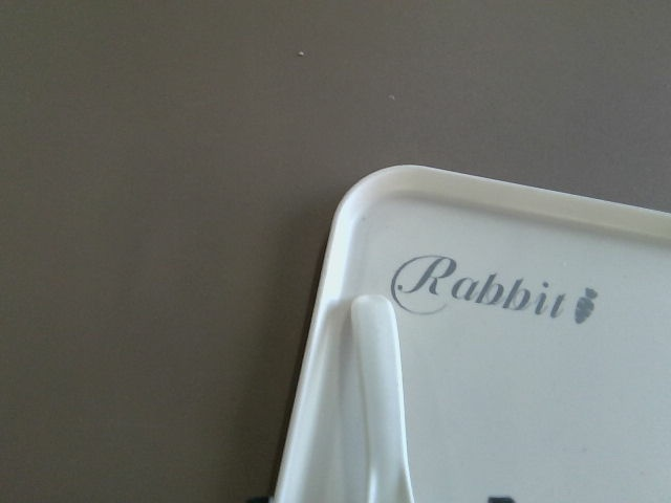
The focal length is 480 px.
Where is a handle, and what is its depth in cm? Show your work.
Position in the image: (373, 319)
Edges: (365, 401), (402, 397)
Apparent size = √((402 - 365)² + (401 - 397)²) = 37 px
Actual size ≈ 1.5 cm
Distance from the camera = focal length × actual size / apparent size = 480 × 1.5 / 37 = 19.5 cm
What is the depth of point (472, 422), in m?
0.188
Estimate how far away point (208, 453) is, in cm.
18.1
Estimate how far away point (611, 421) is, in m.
0.191
